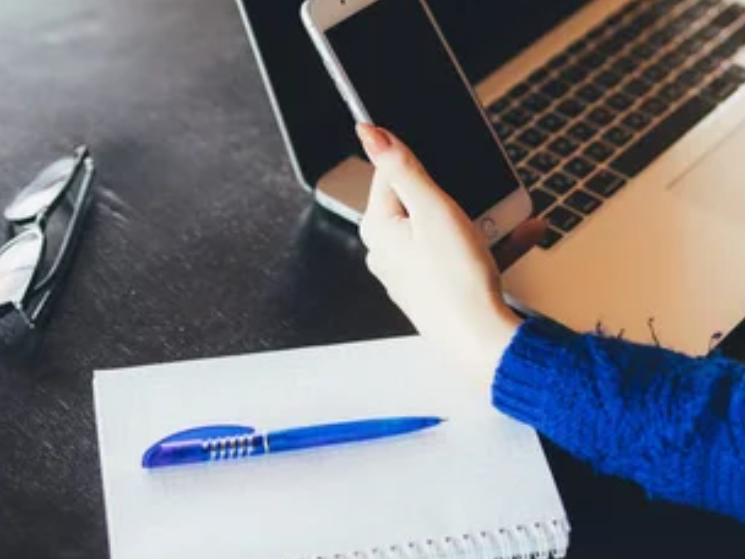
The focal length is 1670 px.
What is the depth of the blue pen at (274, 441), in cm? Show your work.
Edge pixels: (143, 453), (443, 419)
Physical size parallel to the image plane ~ 15.8 cm
Apparent size = sqrt((443 - 143)**2 + (453 - 419)**2) = 302 px
Distance = focal length * physical size / apparent size = 1670 * 15.8 / 302 = 87.4 cm
